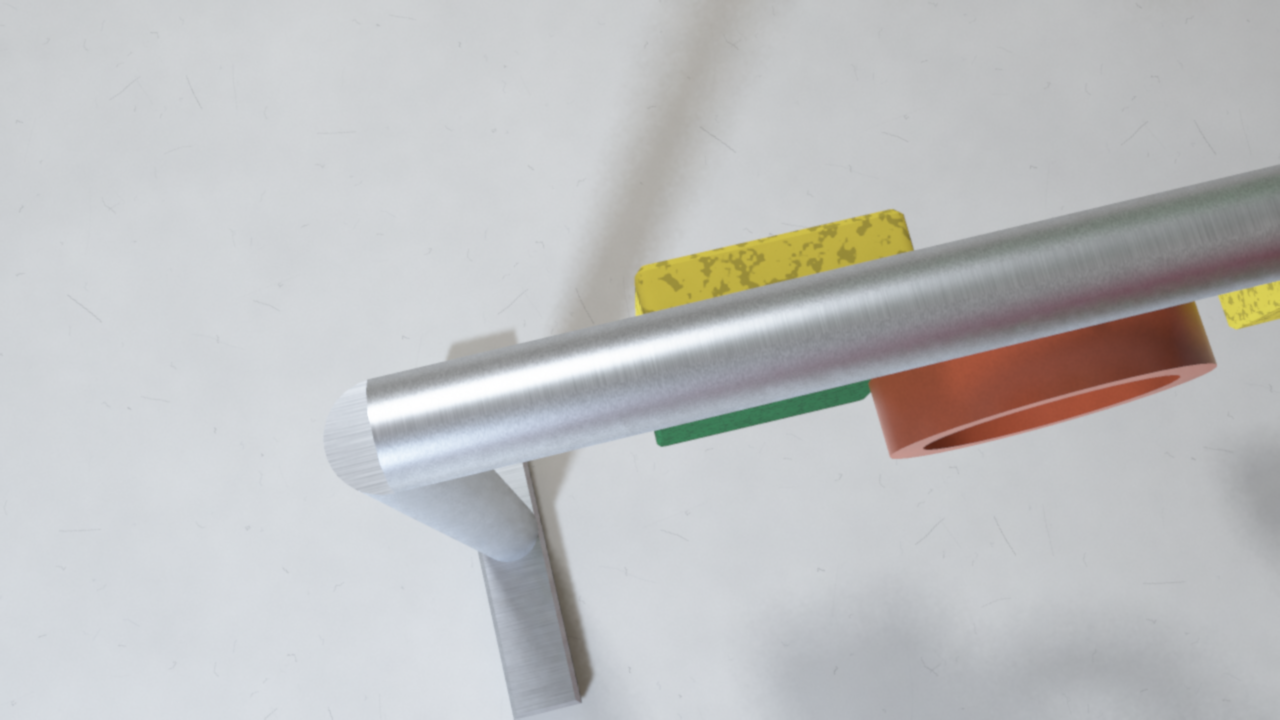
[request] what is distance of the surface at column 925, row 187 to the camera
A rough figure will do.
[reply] 626 mm
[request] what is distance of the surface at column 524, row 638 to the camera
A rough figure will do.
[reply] 572 mm
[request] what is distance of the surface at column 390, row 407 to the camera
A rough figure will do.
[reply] 290 mm
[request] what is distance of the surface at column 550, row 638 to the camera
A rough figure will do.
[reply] 572 mm
